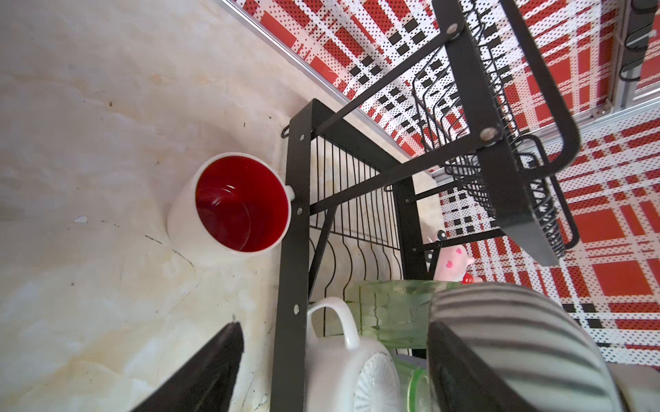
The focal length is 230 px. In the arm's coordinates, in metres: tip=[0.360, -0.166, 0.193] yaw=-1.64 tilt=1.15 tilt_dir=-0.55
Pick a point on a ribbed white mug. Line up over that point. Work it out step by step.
Ribbed white mug: at (518, 342)
Going straight down, the gripper lands at: (191, 333)
Offset right in the picture: about 0.074 m
Offset up in the picture: about -0.004 m
Picture right, in the arm's axes = (cos(yaw), sin(yaw)) = (cos(-1.64), sin(-1.64)) = (-0.069, -0.998)
Picture up, in the arm's axes = (-sin(yaw), cos(yaw)) = (0.998, -0.069)
Move = offset right * picture right + offset up * picture up = 0.074 * (-0.069, -0.998) + (-0.004) * (0.998, -0.069) = (-0.009, -0.074) m
New position = tip + move = (0.360, -0.166) + (-0.009, -0.074) = (0.351, -0.240) m
Length of the move = sqrt((-0.009)^2 + (-0.074)^2) = 0.075 m
Lined up already (within 0.02 m)? 0.075 >= 0.02, so no
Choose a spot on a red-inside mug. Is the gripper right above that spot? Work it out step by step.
Red-inside mug: at (239, 206)
Going straight down, the gripper lands at: (191, 333)
Offset right in the picture: about 0.015 m
Offset up in the picture: about 0.117 m
Picture right, in the arm's axes = (cos(yaw), sin(yaw)) = (cos(-1.64), sin(-1.64)) = (-0.069, -0.998)
Picture up, in the arm's axes = (-sin(yaw), cos(yaw)) = (0.998, -0.069)
Move = offset right * picture right + offset up * picture up = 0.015 * (-0.069, -0.998) + 0.117 * (0.998, -0.069) = (0.116, -0.023) m
New position = tip + move = (0.360, -0.166) + (0.116, -0.023) = (0.476, -0.189) m
Length of the move = sqrt(0.116^2 + (-0.023)^2) = 0.118 m
Lined up (within 0.02 m)? 0.118 >= 0.02, so no
